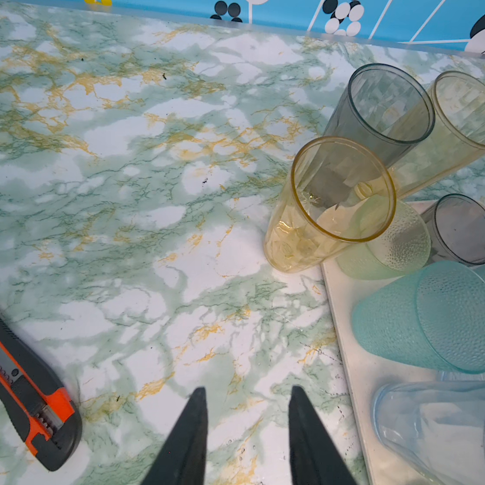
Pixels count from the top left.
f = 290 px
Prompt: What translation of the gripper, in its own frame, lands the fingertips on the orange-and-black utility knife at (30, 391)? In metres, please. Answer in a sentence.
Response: Shift 0.177 m to the left, 0.129 m down and 0.101 m forward.

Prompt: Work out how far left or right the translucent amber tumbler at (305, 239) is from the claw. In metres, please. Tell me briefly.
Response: 0.047 m to the right, more or less.

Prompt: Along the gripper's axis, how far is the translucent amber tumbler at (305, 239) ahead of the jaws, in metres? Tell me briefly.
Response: About 0.136 m.

